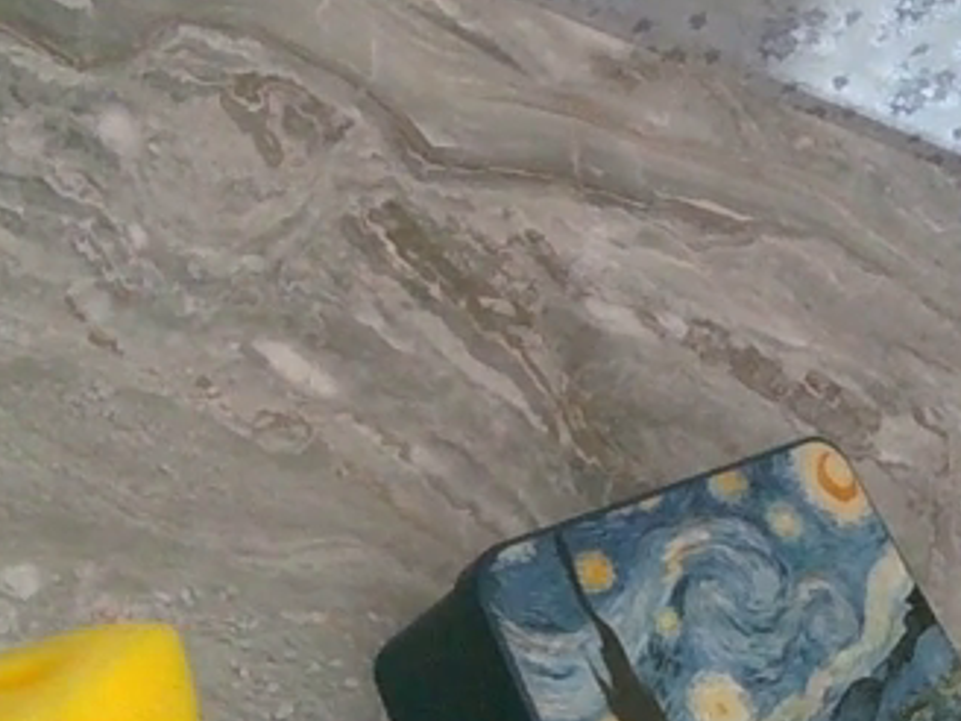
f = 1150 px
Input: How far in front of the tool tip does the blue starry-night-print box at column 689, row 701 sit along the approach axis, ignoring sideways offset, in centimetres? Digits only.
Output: 17.4
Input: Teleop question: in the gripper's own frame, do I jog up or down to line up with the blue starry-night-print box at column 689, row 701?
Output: down
